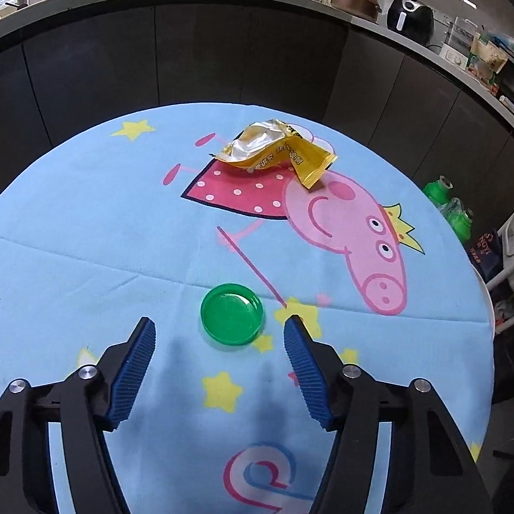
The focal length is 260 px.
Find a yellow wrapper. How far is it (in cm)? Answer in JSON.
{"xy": [276, 151], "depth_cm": 22.0}
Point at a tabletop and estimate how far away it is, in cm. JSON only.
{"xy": [60, 238], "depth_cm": 17.7}
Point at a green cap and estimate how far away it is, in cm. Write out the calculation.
Location: (232, 320)
Edge pixels: (200, 314), (264, 314)
Size in pixels = 264 - 200 = 64 px
Physical size ~ 3.9 cm
Distance from the camera = focal length * physical size / size in pixels = 260 * 3.9 / 64 = 15.8 cm
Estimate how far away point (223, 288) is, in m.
0.157
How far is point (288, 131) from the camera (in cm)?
21.1
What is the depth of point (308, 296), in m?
0.165
